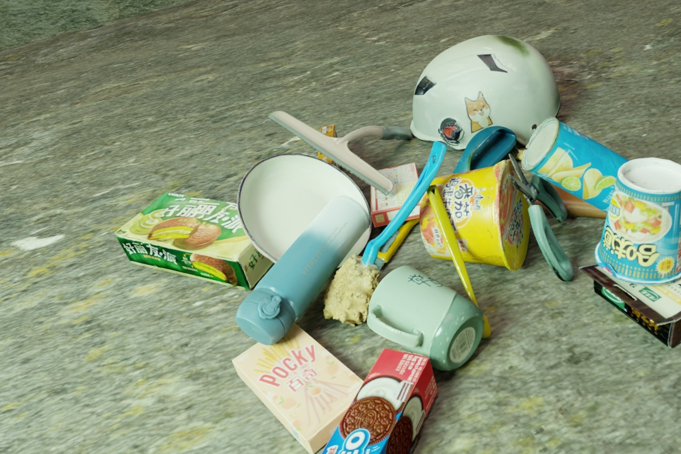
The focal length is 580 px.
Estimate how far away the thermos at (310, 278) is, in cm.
70.7
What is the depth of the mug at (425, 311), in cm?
62.4
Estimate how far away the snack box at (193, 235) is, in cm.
85.5
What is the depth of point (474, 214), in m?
0.683
